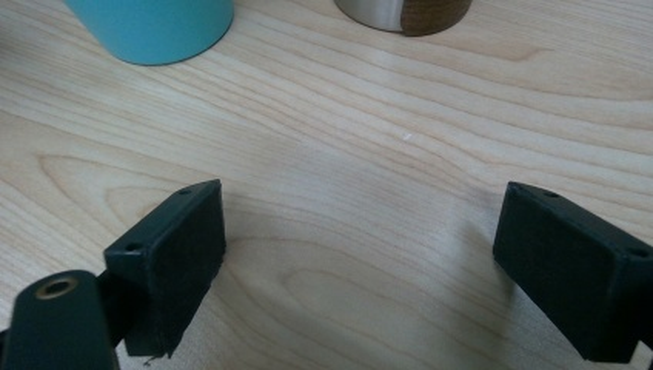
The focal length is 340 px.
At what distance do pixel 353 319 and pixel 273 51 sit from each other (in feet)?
0.356

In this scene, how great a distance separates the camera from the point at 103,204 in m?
0.108

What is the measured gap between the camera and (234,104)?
0.415 ft

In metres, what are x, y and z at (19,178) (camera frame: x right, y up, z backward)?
(-0.104, 0.002, -0.113)

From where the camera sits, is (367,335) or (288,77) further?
(288,77)

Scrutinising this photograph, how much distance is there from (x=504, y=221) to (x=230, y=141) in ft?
0.294

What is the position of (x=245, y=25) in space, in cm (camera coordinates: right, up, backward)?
(-3.6, 7.0, -14.8)

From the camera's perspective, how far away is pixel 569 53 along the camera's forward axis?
13.8cm

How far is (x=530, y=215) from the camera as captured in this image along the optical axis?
0.246 feet

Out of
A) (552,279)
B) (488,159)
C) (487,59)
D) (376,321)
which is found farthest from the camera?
(487,59)

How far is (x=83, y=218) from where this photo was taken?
0.106 metres

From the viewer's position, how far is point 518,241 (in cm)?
7.9

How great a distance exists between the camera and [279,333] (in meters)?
0.090

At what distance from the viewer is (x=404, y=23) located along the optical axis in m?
0.138

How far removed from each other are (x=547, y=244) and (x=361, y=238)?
0.048 metres

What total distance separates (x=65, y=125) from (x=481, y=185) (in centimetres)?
15.0

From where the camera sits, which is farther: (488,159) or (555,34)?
(555,34)
